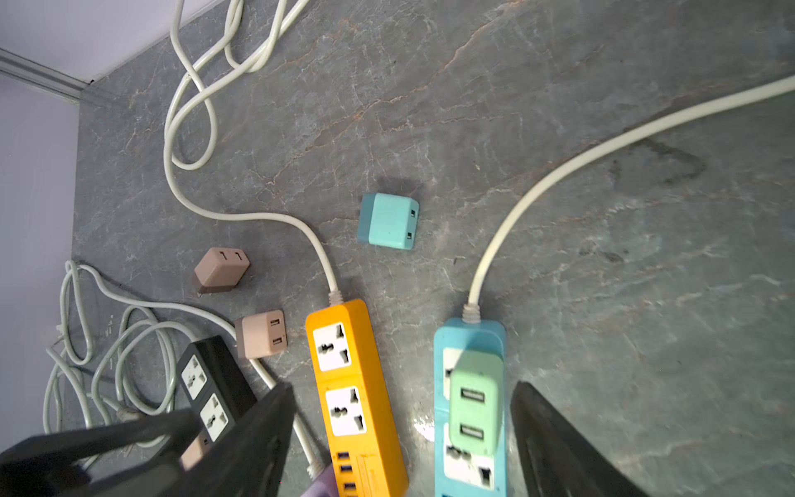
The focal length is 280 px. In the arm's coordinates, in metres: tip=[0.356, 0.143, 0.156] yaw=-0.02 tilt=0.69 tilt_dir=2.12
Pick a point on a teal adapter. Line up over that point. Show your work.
Teal adapter: at (390, 213)
Where the gripper would land: (463, 330)
Error right in the image ≈ -0.058 m
Error up in the image ≈ 0.084 m
Image right, in the arm's axes = (cos(yaw), sin(yaw)) = (cos(-0.02), sin(-0.02)) = (1.000, -0.020)
Image up, in the arm's axes = (-sin(yaw), cos(yaw)) = (0.020, 1.000)
Move = error right × image right + error up × image up = -0.058 × (1.000, -0.020) + 0.084 × (0.020, 1.000) = (-0.056, 0.085) m
Target = tip + move = (0.356, 0.143) + (-0.056, 0.085) = (0.300, 0.228) m
Distance to move = √((-0.056)² + 0.085²) = 0.102 m
Lined up before the move (within 0.02 m)? 0.102 ≥ 0.02, so no
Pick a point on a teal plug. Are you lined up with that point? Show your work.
Teal plug: at (478, 371)
Where the gripper would land: (463, 330)
Error right in the image ≈ 0.016 m
Error up in the image ≈ -0.012 m
Image right, in the arm's axes = (cos(yaw), sin(yaw)) = (cos(-0.02), sin(-0.02)) = (1.000, -0.020)
Image up, in the arm's axes = (-sin(yaw), cos(yaw)) = (0.020, 1.000)
Move = error right × image right + error up × image up = 0.016 × (1.000, -0.020) + (-0.012) × (0.020, 1.000) = (0.016, -0.012) m
Target = tip + move = (0.356, 0.143) + (0.016, -0.012) = (0.372, 0.131) m
Distance to move = √(0.016² + (-0.012)²) = 0.02000 m
Lined up (within 0.02 m)? 0.02000 ≥ 0.02, so no
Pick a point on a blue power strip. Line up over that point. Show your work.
Blue power strip: at (481, 337)
Where the gripper would land: (463, 330)
Error right in the image ≈ 0.013 m
Error up in the image ≈ -0.004 m
Image right, in the arm's axes = (cos(yaw), sin(yaw)) = (cos(-0.02), sin(-0.02)) = (1.000, -0.020)
Image up, in the arm's axes = (-sin(yaw), cos(yaw)) = (0.020, 1.000)
Move = error right × image right + error up × image up = 0.013 × (1.000, -0.020) + (-0.004) × (0.020, 1.000) = (0.013, -0.004) m
Target = tip + move = (0.356, 0.143) + (0.013, -0.004) = (0.369, 0.139) m
Distance to move = √(0.013² + (-0.004)²) = 0.014 m
Lined up before the move (within 0.02 m)? 0.014 < 0.02, so yes
